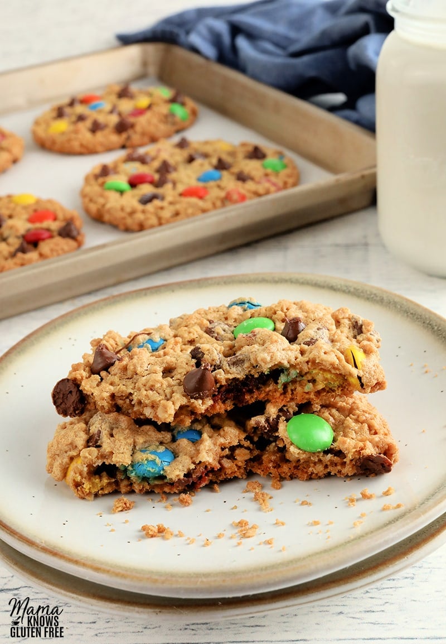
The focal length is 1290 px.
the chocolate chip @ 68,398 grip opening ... 9 mm
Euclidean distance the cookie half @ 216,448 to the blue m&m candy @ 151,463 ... 19 mm
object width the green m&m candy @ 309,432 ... 14 mm
